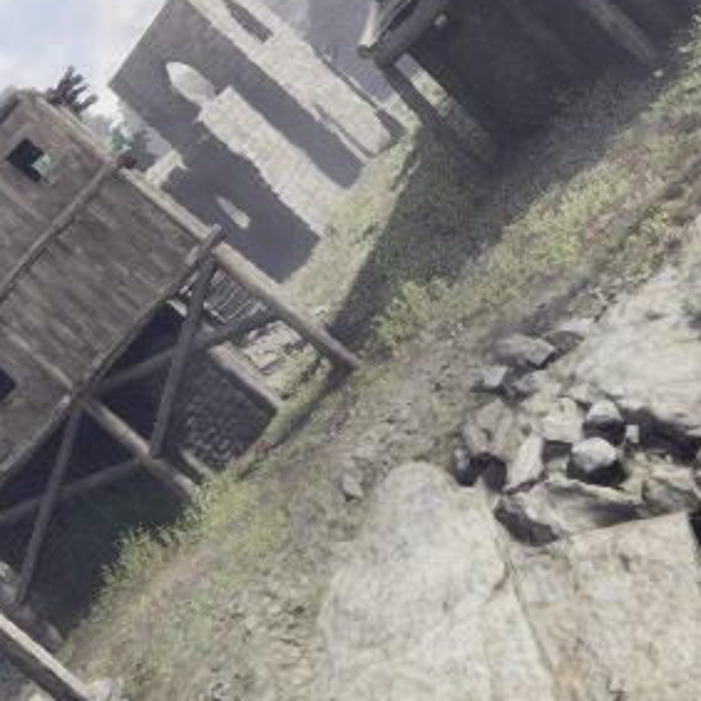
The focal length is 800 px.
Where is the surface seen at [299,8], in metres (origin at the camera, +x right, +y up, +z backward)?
(-4.55, 30.46, -67.94)

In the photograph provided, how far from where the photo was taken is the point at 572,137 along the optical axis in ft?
61.4

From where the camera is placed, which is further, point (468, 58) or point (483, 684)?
point (468, 58)

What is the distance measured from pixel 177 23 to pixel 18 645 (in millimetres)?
28759

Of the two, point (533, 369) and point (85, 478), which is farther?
point (85, 478)

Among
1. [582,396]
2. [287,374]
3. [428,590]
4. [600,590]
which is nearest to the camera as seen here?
[600,590]

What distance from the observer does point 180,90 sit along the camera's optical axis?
3863 cm

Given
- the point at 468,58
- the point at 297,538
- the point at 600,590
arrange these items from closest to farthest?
the point at 600,590 < the point at 297,538 < the point at 468,58

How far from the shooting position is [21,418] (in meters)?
17.8

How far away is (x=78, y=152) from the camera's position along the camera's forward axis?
1715 centimetres

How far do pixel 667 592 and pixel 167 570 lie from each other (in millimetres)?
11349

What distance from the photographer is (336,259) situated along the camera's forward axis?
2892 cm

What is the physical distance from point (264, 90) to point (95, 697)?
27801 mm

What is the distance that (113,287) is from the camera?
17778 millimetres

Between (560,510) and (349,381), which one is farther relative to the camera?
(349,381)

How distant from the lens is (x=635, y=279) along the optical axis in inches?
495

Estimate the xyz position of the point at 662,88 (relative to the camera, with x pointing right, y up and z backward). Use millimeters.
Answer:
(5833, 5150, -16261)

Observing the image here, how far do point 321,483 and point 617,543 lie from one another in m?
7.05

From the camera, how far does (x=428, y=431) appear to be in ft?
46.3

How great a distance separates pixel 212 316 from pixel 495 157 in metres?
10.3

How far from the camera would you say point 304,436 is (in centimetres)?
1812

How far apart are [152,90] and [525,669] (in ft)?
105

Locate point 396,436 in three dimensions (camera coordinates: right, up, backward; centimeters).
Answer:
(67, -143, -1484)
